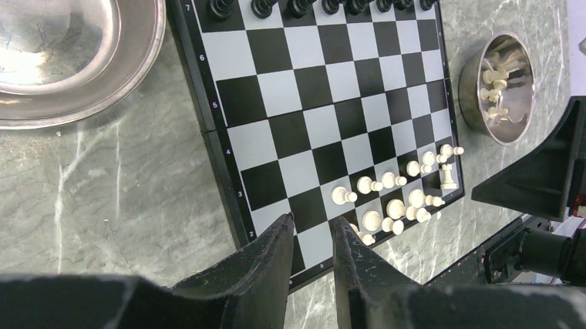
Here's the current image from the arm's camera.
1. Suppose the image is mirrored so that its top and bottom trade places. Is the steel bowl seen at (503, 56) then on the left or right side?
Options: left | right
right
2. Which side should I shove the steel bowl seen at (503, 56) from, right or left, so it slides out of the frame across the more distant side edge?
Options: left | right
right
